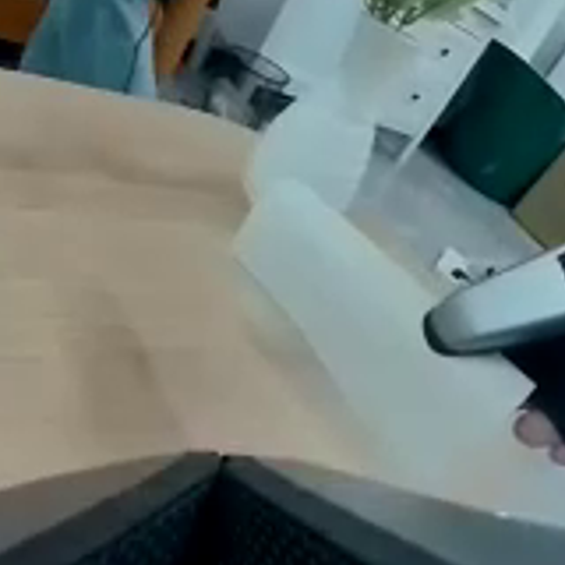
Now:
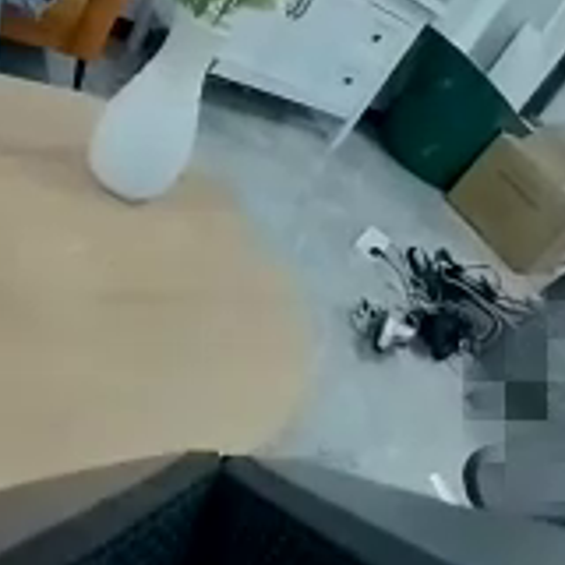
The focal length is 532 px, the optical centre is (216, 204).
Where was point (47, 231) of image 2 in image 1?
[222, 277]
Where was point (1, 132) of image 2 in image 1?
[141, 159]
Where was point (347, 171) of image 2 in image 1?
[416, 190]
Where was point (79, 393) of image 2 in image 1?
hidden
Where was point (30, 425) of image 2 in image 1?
hidden
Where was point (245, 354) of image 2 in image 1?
hidden
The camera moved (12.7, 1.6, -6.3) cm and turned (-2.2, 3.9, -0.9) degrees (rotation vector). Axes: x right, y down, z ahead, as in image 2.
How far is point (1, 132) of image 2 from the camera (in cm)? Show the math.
Match in image 1: (141, 159)
Lens distortion: too large to triangulate
Depth ~ 53.9 cm
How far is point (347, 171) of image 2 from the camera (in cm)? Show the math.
Match in image 1: (416, 190)
Lens distortion: too large to triangulate
Depth ~ 232.0 cm
